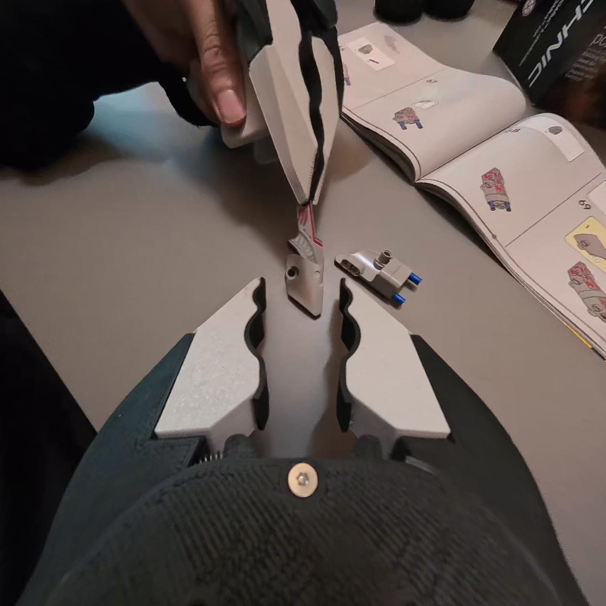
Q1. Depth of the open instruction booklet at pixel (x=459, y=137) from the viewer?
[a] 31.4 cm [b] 20.4 cm
A1. [b] 20.4 cm

Q2. Depth of the thin sticker at pixel (x=306, y=229) from the viewer?
[a] 23.2 cm [b] 39.5 cm [c] 13.7 cm
A2. [c] 13.7 cm

Q3. Depth of the black box at pixel (x=557, y=42) from the viewer?
[a] 21.0 cm [b] 14.1 cm
A3. [a] 21.0 cm

Q4. Depth of the spot at (x=51, y=277) from the viewer?
[a] 9.7 cm [b] 3.1 cm [c] 17.2 cm [d] 5.5 cm
A4. [c] 17.2 cm

Q5. Depth of the spot at (x=246, y=125) from the viewer?
[a] 14.0 cm [b] 7.8 cm
A5. [a] 14.0 cm

